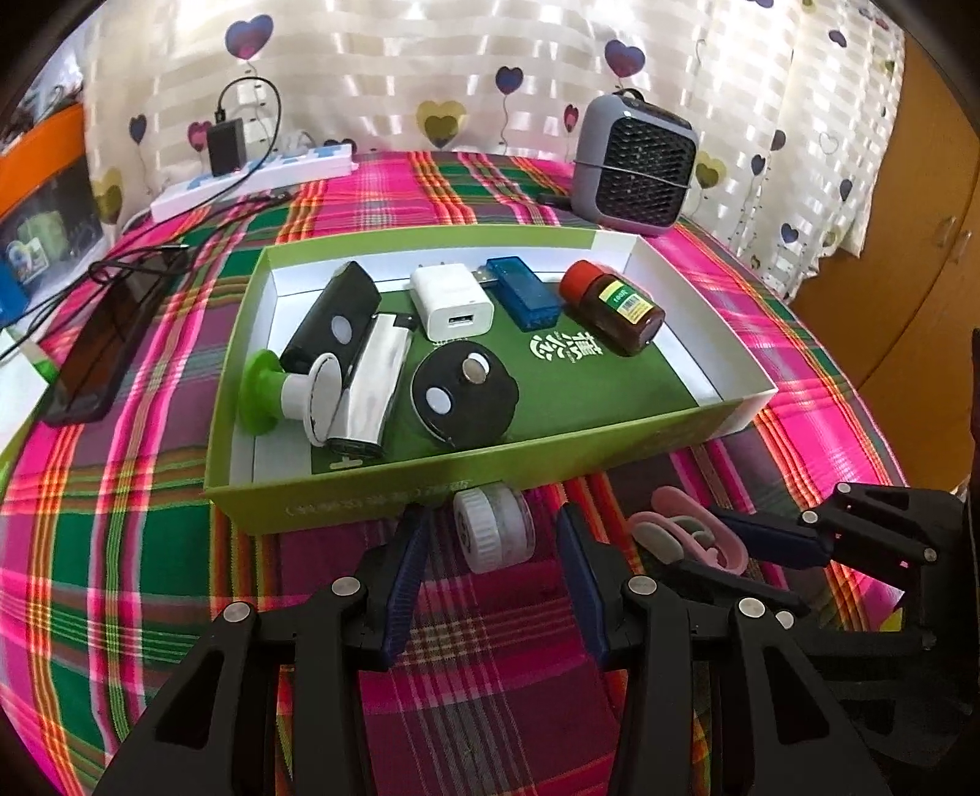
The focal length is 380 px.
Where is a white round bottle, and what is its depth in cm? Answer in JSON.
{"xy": [493, 530], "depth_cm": 10.7}
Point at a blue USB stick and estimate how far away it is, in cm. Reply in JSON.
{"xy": [521, 297], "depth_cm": 18.7}
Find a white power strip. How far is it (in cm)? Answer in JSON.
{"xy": [252, 178], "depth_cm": 28.8}
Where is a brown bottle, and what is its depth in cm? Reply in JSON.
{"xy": [613, 307], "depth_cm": 17.8}
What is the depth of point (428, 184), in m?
0.330
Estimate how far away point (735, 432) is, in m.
0.175
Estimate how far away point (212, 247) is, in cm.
22.2
